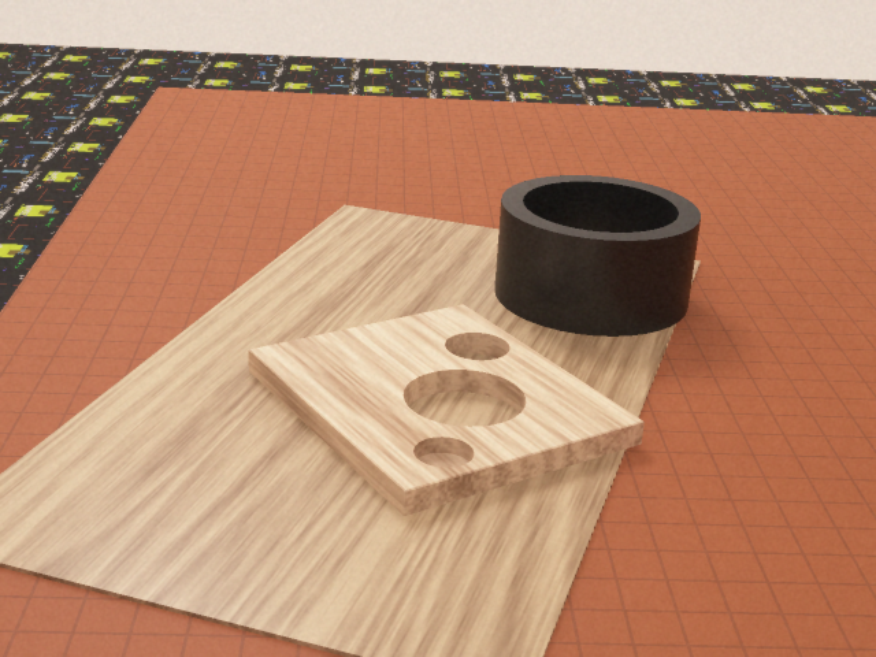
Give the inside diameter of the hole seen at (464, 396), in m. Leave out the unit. 0.05
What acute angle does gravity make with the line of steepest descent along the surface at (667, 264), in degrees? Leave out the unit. 0
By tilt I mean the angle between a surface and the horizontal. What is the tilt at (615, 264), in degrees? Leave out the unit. 90
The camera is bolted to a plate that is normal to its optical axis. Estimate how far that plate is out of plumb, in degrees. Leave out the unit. 24
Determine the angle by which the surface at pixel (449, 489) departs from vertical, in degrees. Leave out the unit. 0
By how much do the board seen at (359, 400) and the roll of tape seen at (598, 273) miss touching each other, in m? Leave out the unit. 0.03
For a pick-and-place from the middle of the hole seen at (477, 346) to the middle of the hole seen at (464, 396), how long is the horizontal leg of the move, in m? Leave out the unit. 0.05
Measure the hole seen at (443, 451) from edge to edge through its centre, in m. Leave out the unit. 0.02
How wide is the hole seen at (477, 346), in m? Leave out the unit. 0.03
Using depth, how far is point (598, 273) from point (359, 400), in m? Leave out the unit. 0.14
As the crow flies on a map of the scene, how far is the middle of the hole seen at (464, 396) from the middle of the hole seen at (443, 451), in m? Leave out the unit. 0.05
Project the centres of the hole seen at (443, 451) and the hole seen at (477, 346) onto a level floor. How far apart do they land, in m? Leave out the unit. 0.09
